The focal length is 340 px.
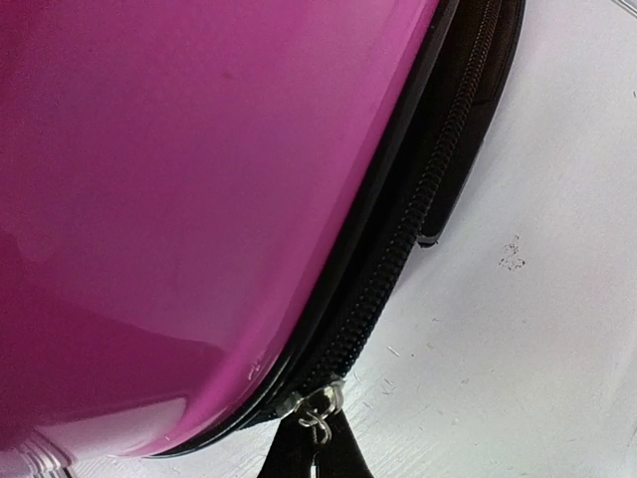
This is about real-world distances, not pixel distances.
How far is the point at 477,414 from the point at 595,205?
145 millimetres

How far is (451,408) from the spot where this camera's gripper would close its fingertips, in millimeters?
114

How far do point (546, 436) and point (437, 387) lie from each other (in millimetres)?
78

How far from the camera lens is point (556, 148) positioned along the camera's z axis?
174 mm

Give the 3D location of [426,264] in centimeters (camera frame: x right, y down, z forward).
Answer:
(6.5, 1.4, 18.7)

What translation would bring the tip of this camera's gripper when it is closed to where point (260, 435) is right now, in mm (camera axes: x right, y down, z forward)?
(-34, 74, 100)

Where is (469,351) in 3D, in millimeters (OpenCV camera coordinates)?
(87, 61, 170)

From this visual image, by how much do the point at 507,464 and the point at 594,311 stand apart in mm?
102

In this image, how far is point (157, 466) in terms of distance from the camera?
21.0 centimetres

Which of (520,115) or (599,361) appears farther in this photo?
(520,115)

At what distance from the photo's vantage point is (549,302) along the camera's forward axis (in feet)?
0.525

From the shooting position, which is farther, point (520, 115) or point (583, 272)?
point (520, 115)

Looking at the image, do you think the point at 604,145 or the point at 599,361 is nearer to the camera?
the point at 599,361

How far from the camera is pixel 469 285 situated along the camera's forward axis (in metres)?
0.177

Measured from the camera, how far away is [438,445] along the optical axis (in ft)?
0.532

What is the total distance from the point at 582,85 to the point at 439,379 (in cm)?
22.5

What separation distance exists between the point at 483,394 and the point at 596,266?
0.102 m

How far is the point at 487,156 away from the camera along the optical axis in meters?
0.188

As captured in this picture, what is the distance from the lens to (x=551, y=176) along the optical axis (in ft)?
0.566

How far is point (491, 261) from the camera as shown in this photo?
176 millimetres

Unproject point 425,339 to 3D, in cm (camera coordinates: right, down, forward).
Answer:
(6.4, 5.5, 17.9)

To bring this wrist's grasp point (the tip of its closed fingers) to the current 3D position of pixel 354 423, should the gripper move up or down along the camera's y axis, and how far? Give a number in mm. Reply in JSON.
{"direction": "down", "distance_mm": 56}

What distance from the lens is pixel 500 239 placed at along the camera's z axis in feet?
0.580

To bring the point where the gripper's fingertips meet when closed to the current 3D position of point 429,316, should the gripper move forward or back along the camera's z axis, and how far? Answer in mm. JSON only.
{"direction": "forward", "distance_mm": 87}

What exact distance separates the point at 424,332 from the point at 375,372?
3.6cm
